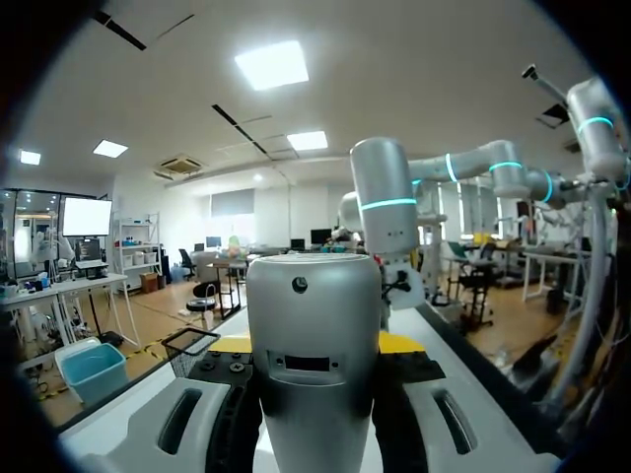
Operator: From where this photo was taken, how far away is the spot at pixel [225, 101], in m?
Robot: 1.85 metres
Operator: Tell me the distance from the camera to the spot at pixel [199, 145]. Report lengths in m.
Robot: 2.80 metres
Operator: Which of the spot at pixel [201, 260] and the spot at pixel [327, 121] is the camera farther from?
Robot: the spot at pixel [201, 260]
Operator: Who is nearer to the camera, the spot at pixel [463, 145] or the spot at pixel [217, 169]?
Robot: the spot at pixel [463, 145]
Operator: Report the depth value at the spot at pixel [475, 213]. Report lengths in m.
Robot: 3.79 metres
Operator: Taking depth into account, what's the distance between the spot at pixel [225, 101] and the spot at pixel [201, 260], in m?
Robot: 3.65 metres
